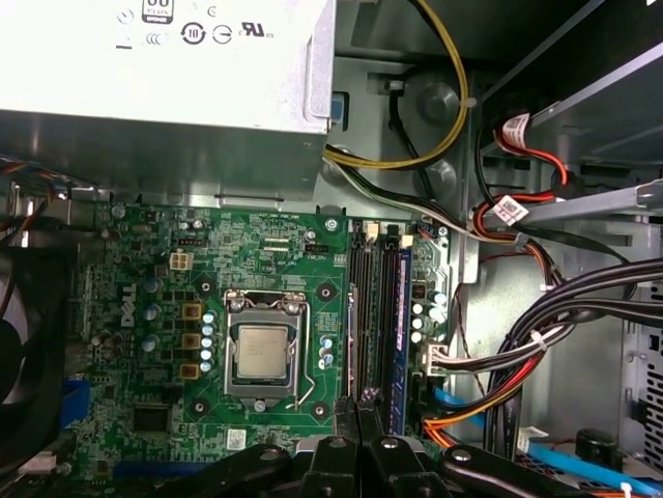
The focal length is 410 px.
What is the depth value of the power supply at pixel <155, 63>? Give it in millimeters. Leave out the unit.
116

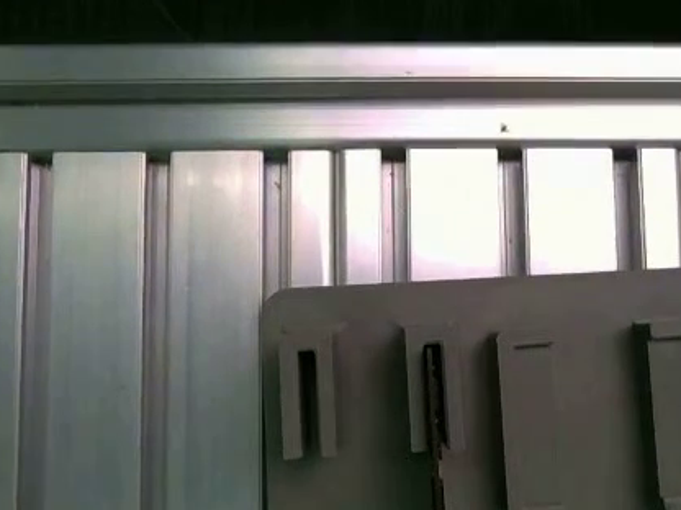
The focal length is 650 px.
What is the depth value of the slotted post at pixel <431, 393>? Give it in millimeters. Leave out the unit.
184

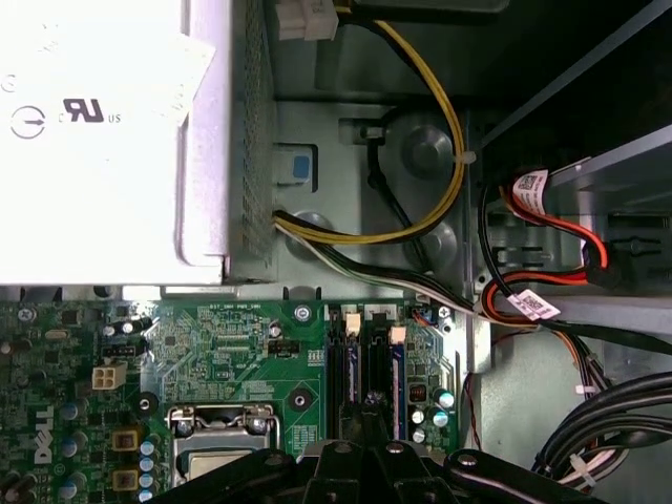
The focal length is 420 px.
What is the depth value of the pale power supply box at pixel <95, 137>? Give it in millimeters. Leave out the unit.
69

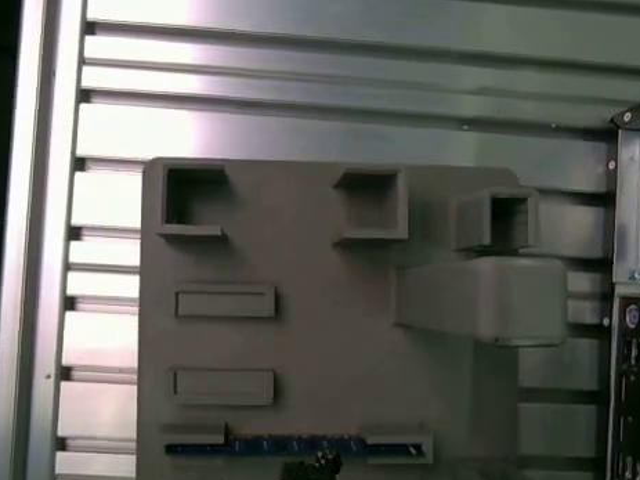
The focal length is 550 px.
What is the depth value of the grey plastic block at pixel <315, 264>? Give it in millimeters. Leave out the unit.
309

